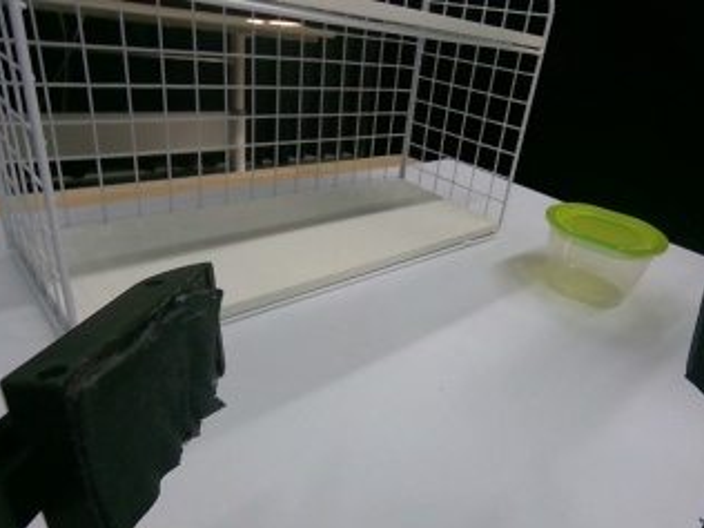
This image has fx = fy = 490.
> Would a 0.03 m slot accommodate the green-lidded container at <604, 243> widthwise? Answer yes or no.
No
